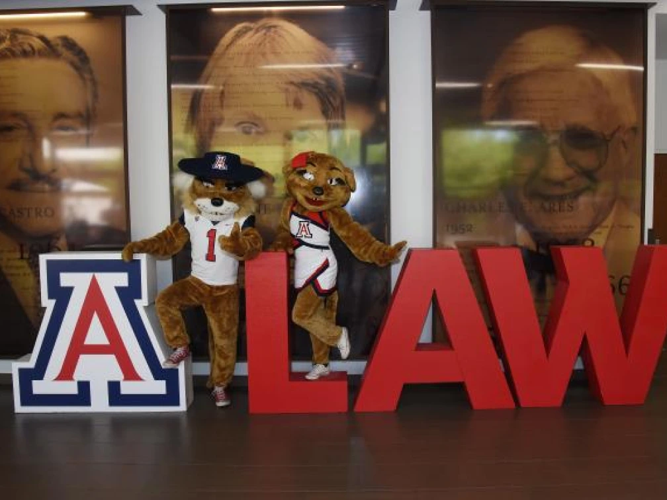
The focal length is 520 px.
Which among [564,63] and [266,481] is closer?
[266,481]

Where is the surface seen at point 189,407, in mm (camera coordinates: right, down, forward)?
(-774, 851, 2821)

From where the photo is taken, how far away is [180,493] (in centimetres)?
194

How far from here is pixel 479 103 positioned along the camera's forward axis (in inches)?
120

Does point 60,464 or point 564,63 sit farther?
point 564,63

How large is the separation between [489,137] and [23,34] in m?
2.84

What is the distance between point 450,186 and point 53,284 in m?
2.26

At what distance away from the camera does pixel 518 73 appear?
305 cm

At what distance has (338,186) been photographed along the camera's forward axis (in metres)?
2.73

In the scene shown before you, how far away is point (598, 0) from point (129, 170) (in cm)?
302

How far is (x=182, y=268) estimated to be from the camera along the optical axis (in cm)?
315

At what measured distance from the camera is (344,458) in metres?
2.19

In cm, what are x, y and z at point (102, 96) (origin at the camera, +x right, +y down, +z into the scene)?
(-137, -91, 313)

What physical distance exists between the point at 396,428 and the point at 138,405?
1355 millimetres

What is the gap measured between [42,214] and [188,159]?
1.08m

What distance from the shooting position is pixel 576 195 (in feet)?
10.2

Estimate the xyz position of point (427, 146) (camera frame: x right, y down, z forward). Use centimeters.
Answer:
(57, -63, 312)

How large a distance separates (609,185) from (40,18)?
3562 mm

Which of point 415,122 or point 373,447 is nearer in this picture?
point 373,447

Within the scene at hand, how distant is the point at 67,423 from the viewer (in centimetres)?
265

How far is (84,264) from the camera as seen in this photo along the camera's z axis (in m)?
2.75
